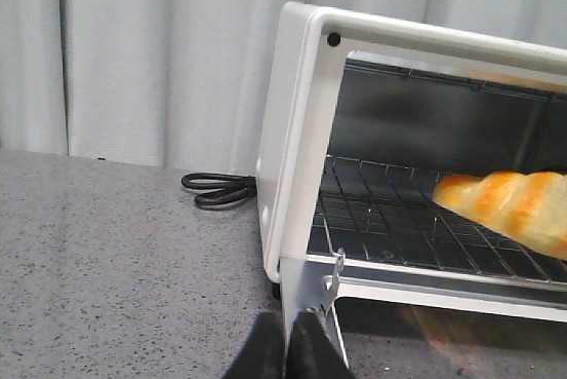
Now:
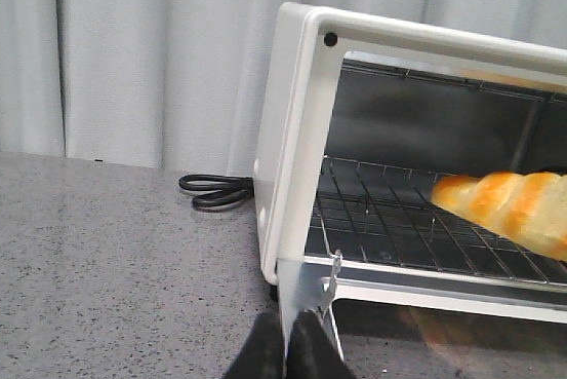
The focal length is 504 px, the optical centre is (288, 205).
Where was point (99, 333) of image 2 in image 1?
[103, 330]
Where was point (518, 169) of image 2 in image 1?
[520, 169]
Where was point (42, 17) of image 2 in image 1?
[46, 16]
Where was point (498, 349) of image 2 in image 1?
[500, 348]
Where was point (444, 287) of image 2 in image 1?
[446, 285]
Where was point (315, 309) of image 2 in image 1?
[317, 307]
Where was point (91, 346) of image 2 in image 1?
[95, 343]
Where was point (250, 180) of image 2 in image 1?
[253, 179]
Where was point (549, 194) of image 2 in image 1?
[551, 194]
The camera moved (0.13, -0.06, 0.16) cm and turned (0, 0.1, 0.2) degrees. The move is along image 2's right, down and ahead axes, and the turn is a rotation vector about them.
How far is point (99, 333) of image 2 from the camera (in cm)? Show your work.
Match in image 1: (103, 330)
Lens distortion: small
With the camera's turn undone = (103, 330) rotated by (0, -0.1, -0.2) degrees = (102, 331)
Disparity in x = 102 - 99 = 3 px, too small to triangulate
Estimated depth ≈ 31.3 cm
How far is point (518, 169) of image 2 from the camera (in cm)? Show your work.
Match in image 1: (520, 169)
Lens distortion: small
With the camera's turn undone = (520, 169) rotated by (0, -0.1, -0.2) degrees = (519, 168)
Disparity in x = 519 - 518 = 1 px, too small to triangulate
Estimated depth ≈ 55.9 cm
